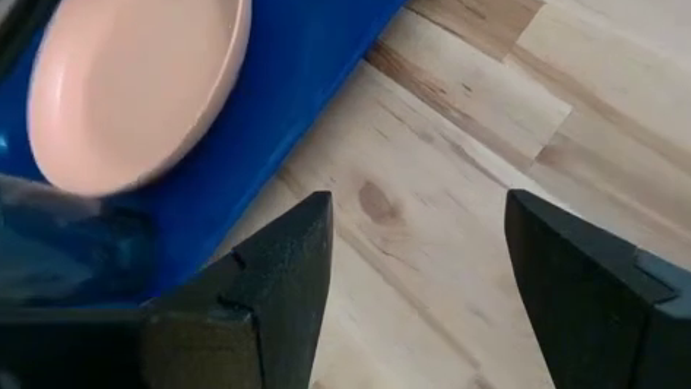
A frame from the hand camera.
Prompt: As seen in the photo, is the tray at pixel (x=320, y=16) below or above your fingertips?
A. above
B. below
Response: A

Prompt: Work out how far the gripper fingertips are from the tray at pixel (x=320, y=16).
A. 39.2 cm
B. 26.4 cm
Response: B

